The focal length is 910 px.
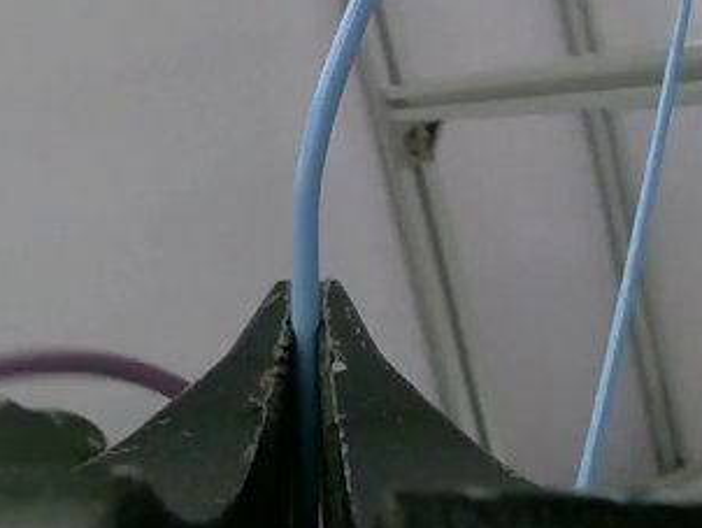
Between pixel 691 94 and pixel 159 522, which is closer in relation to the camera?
pixel 159 522

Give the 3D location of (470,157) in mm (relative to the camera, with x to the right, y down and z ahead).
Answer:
(125, -113, 950)

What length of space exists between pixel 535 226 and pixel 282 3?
371mm

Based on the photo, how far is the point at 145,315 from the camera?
2.679 ft

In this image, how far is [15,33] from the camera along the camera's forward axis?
0.733 m

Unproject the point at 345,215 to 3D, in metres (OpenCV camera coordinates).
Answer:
(-0.006, -0.049, 0.888)

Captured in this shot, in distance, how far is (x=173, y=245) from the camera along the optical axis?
2.679 ft

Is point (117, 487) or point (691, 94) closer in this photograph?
point (117, 487)

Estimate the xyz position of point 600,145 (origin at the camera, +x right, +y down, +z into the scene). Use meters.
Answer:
(0.273, -0.131, 0.995)

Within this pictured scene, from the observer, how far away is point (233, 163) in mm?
828

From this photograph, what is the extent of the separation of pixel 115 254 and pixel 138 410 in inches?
6.00

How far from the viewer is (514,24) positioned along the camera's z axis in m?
0.923

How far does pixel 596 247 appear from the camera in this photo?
1.027 metres

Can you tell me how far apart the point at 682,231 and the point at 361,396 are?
3.040ft

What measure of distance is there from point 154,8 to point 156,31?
0.80 inches

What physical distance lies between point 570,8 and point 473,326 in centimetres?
36.2

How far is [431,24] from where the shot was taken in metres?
0.885

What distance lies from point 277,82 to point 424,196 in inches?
6.99

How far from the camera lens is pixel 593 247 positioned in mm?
1025

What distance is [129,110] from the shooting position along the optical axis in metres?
0.782
